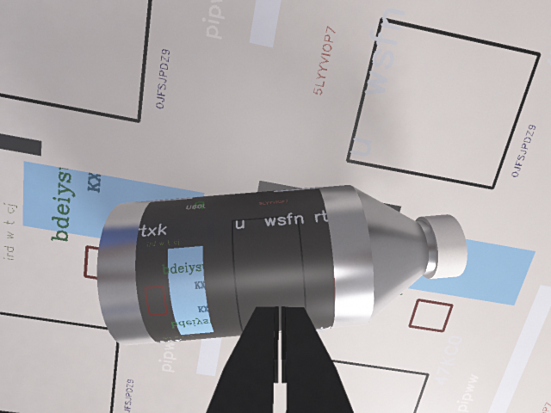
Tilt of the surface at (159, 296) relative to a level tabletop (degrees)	4
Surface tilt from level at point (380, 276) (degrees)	33
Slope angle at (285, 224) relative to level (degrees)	48
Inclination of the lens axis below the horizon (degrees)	75
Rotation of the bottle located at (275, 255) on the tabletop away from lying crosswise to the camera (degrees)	4
